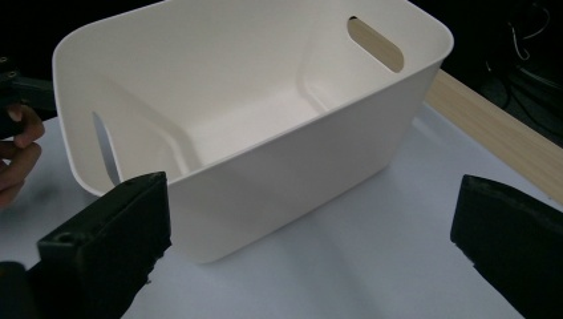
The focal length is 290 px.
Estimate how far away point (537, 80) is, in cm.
115.8
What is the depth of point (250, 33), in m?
0.309
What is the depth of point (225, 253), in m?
0.251
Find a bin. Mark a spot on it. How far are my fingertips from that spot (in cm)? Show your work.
Where the fingertips would meet: pixel (303, 176), depth ≈ 11.2 cm
Bin: pixel (286, 180), depth ≈ 20.2 cm
Forward = object depth - fingertip depth = 20.2 - 11.2 = 9.0 cm
Right of the fingertips ≈ -0.5 cm
Down from the fingertips ≈ 0.8 cm
Total distance = √(forward² + right² + down²) = √(9.0² + (-0.5)² + 0.8²) = 9.0 cm
